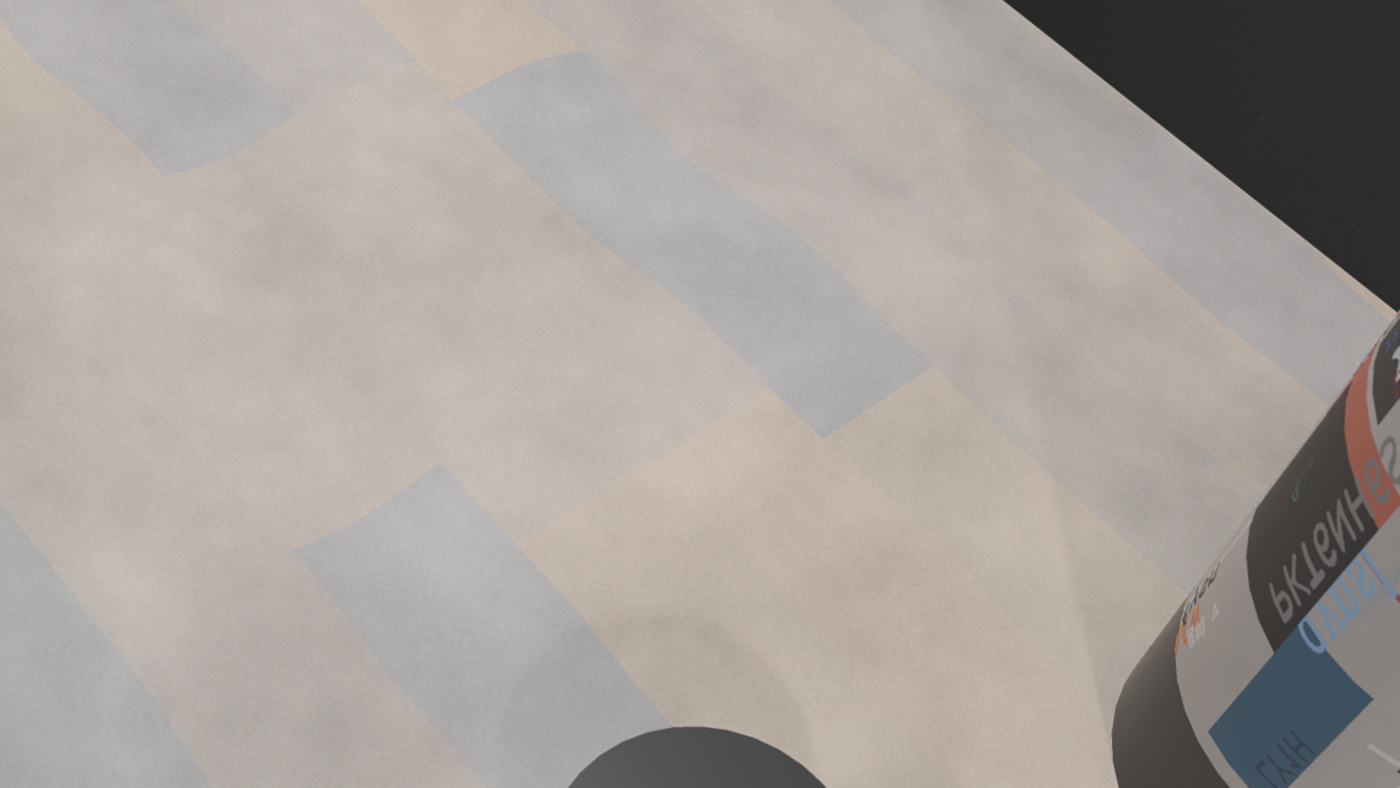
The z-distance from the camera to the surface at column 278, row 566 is forty-four centimetres.
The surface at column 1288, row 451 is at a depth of fifty-two centimetres.
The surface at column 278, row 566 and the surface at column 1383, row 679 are twenty-four centimetres apart.
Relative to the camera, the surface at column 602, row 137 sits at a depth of fifty-four centimetres.
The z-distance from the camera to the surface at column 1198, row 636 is forty-one centimetres.
